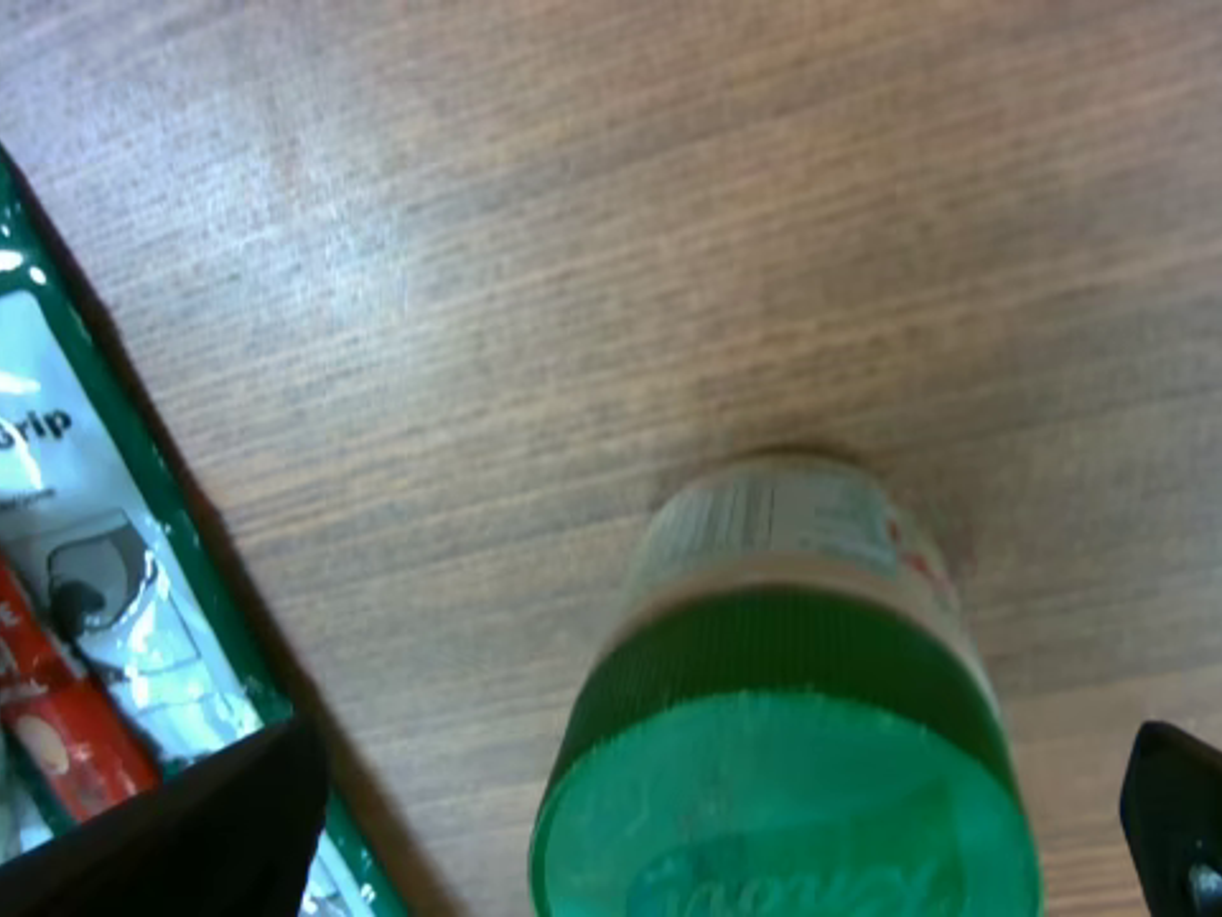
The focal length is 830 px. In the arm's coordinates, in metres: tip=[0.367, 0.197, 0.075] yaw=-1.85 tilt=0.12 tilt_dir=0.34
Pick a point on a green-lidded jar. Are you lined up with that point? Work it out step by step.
Green-lidded jar: pixel (780, 780)
Going straight down, the gripper lands at: (723, 759)
Offset right in the picture ≈ 0.007 m
Offset up in the picture ≈ -0.001 m
Picture right, in the arm's axes = (cos(yaw), sin(yaw)) = (cos(-1.85), sin(-1.85)) = (-0.276, -0.961)
Picture up, in the arm's axes = (-sin(yaw), cos(yaw)) = (0.961, -0.276)
Move = offset right × picture right + offset up × picture up = 0.007 × (-0.276, -0.961) + (-0.001) × (0.961, -0.276) = (-0.003, -0.006) m
Target = tip + move = (0.367, 0.197) + (-0.003, -0.006) = (0.364, 0.191) m
Distance to move = √((-0.003)² + (-0.006)²) = 0.007 m
Lined up (within 0.02 m)? 0.007 < 0.02, so yes
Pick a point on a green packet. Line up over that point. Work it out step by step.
Green packet: pixel (47, 475)
Going straight down, the gripper lands at: (723, 759)
Offset right in the picture ≈ -0.152 m
Offset up in the picture ≈ 0.003 m
Picture right, in the arm's axes = (cos(yaw), sin(yaw)) = (cos(-1.85), sin(-1.85)) = (-0.276, -0.961)
Picture up, in the arm's axes = (-sin(yaw), cos(yaw)) = (0.961, -0.276)
Move = offset right × picture right + offset up × picture up = -0.152 × (-0.276, -0.961) + 0.003 × (0.961, -0.276) = (0.045, 0.145) m
Target = tip + move = (0.367, 0.197) + (0.045, 0.145) = (0.412, 0.342) m
Distance to move = √(0.045² + 0.145²) = 0.152 m
Lined up before moving (within 0.02 m)? 0.152 ≥ 0.02, so no
